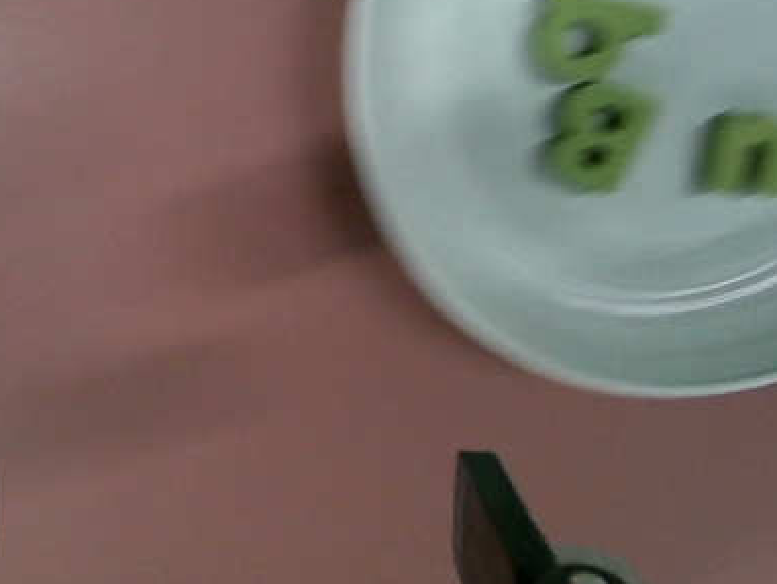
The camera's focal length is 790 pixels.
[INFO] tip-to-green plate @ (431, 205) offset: 5.6 cm to the right, 5.2 cm up and 7.1 cm forward
